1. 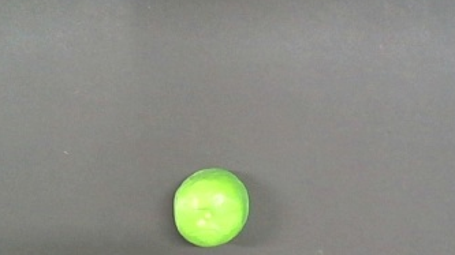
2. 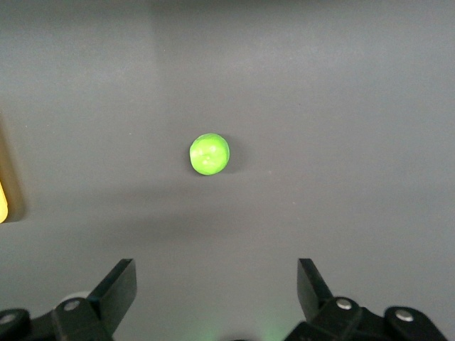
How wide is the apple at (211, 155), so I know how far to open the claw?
In reality, the apple at (211, 155) is 3.1 in wide.
